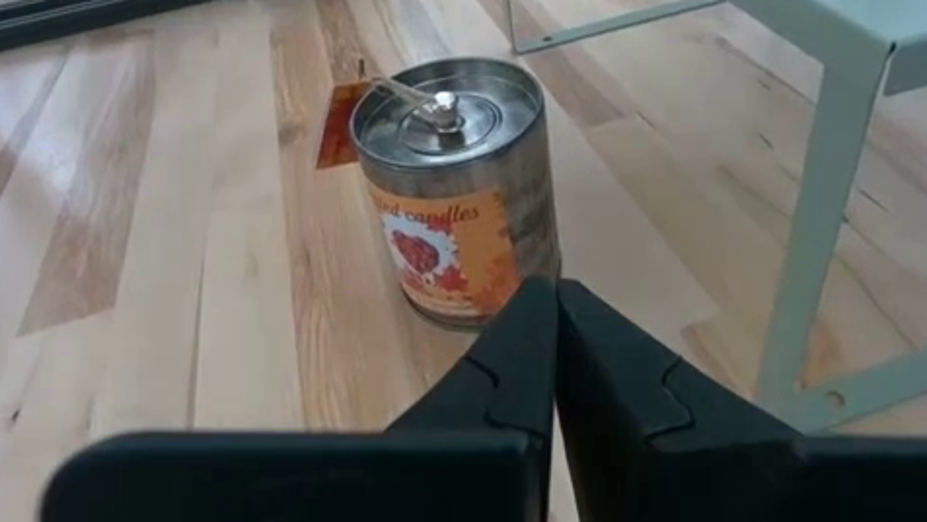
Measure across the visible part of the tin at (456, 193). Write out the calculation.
Actual span: about 6.8 cm
Edges: (380, 219), (548, 163)
Apparent span = sqrt((548 - 380)^2 + (219 - 163)^2) = 177 px
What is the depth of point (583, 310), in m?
0.088
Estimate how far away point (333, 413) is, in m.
0.247
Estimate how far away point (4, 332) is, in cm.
30.5
